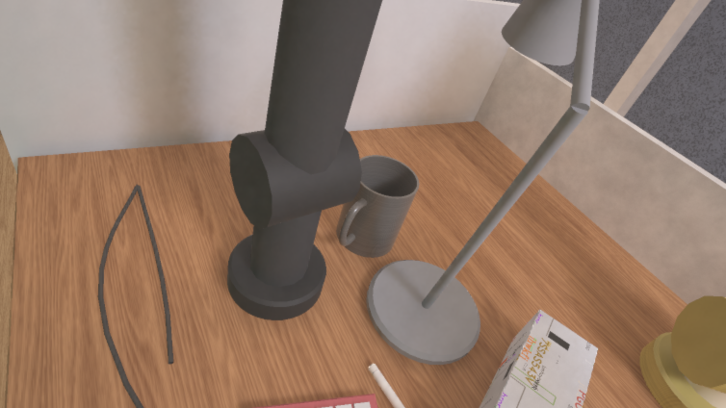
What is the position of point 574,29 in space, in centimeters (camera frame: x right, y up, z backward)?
(18.4, 15.2, -35.9)

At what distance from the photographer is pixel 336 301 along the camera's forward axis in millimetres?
515

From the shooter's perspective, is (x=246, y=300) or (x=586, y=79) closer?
(x=586, y=79)

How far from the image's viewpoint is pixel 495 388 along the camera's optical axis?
1.456 feet

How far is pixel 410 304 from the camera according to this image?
51.7cm

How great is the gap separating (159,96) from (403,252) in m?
0.430

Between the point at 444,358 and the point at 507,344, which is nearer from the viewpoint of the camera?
the point at 444,358

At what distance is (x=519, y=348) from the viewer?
45.9cm

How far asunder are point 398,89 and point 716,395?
66.2 cm

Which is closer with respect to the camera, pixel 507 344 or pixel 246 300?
pixel 246 300

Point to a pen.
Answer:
[395, 400]

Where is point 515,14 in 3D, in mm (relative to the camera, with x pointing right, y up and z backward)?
(142, 176, -383)

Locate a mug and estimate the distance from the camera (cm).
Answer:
(376,208), 52.2 cm

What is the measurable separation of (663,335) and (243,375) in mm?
551

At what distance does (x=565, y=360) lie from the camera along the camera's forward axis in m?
0.450

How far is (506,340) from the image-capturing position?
53.6cm

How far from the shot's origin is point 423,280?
1.812 feet

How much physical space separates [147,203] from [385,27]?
1.564 ft

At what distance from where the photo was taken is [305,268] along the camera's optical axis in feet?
1.581
